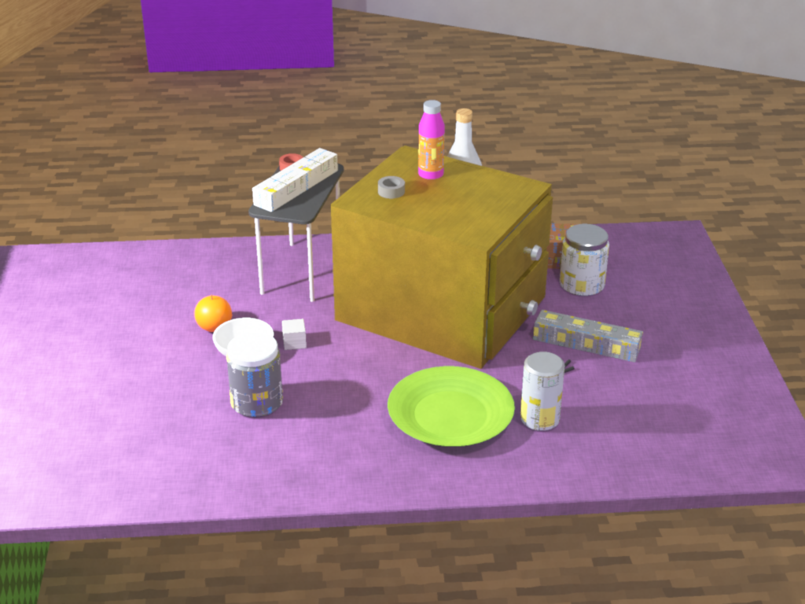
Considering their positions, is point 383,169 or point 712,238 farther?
point 712,238

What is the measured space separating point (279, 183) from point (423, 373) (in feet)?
1.498

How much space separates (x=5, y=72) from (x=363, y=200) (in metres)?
3.538

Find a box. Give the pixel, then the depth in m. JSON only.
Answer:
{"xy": [588, 336], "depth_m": 2.310}

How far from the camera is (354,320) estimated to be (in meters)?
2.385

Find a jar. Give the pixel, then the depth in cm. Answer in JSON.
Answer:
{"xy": [584, 259], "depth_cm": 242.7}

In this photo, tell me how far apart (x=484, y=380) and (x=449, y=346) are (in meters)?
0.107

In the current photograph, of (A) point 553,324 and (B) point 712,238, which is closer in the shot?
(A) point 553,324

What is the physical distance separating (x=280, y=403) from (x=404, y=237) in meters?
0.357

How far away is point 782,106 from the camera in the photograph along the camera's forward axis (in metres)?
5.101

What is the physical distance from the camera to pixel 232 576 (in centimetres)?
300.6

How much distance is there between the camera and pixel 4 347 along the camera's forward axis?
2.339 m

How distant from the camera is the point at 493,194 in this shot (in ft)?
7.569

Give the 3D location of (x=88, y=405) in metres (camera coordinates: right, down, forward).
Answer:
(-0.540, 0.178, 2.200)

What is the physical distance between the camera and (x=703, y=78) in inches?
209.52

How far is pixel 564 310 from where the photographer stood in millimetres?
2440

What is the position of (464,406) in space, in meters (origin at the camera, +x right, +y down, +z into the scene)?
(0.107, 0.178, 2.194)

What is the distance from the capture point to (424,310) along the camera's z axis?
7.494ft

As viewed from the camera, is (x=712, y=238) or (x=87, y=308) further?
(x=712, y=238)
